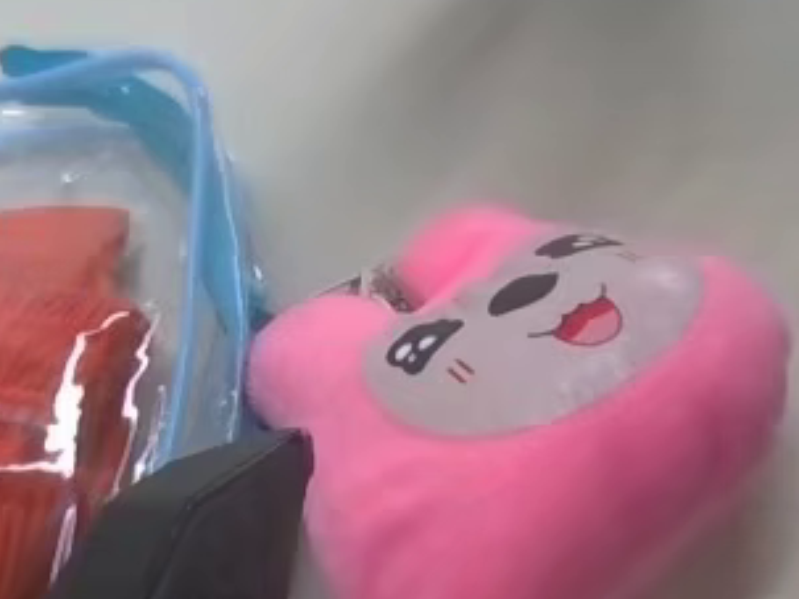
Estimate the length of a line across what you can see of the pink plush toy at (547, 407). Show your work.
Physical span ≈ 8.3 cm
Opposite edges: (314, 548), (752, 284)
Span in pixels = √((752 - 314)² + (548 - 284)²) = 511 px
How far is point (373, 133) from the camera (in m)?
0.269
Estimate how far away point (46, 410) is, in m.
0.179
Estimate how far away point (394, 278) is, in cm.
20.3
